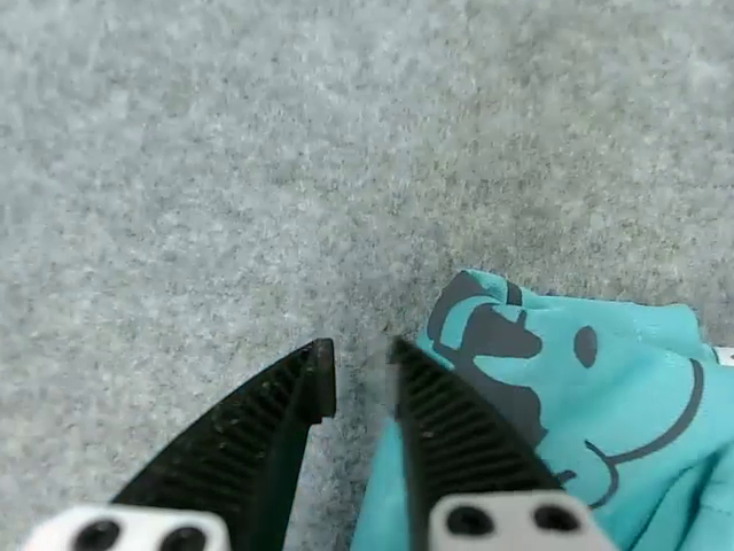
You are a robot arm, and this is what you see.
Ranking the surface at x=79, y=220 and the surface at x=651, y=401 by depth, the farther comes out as the surface at x=79, y=220.
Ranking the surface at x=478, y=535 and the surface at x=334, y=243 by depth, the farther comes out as the surface at x=334, y=243.
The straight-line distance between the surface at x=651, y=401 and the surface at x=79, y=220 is 15 cm.
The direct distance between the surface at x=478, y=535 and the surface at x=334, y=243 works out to 9 cm.
